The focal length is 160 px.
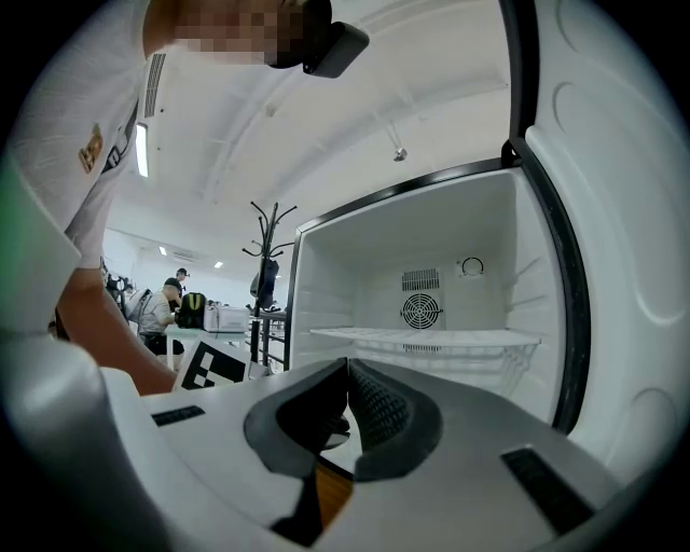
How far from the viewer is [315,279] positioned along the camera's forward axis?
0.355 metres

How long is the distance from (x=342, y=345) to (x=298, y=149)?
334.6cm

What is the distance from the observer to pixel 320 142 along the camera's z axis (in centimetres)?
236.6

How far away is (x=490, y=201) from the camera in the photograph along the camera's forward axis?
0.580 ft

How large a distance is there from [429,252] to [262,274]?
36.00 inches

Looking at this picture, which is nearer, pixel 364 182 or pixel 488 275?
pixel 488 275

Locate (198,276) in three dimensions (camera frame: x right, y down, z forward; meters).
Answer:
(-4.444, 0.011, 3.891)

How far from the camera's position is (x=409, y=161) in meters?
2.582

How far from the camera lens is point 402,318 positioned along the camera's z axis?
1.233 feet

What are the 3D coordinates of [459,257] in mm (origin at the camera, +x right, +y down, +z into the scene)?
(256, -43, 324)

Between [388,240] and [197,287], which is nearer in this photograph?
[388,240]

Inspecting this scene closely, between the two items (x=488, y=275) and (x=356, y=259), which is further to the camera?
(x=356, y=259)

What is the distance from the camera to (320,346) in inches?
13.83

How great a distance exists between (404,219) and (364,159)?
3.187 metres

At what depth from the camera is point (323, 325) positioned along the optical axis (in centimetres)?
36.4

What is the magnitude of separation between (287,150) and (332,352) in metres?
3.423

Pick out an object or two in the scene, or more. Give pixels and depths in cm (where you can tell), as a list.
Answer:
- round fan vent [419,309]: 35.4 cm
- coat stand [266,257]: 96.6 cm
- door [625,268]

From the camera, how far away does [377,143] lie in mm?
2346
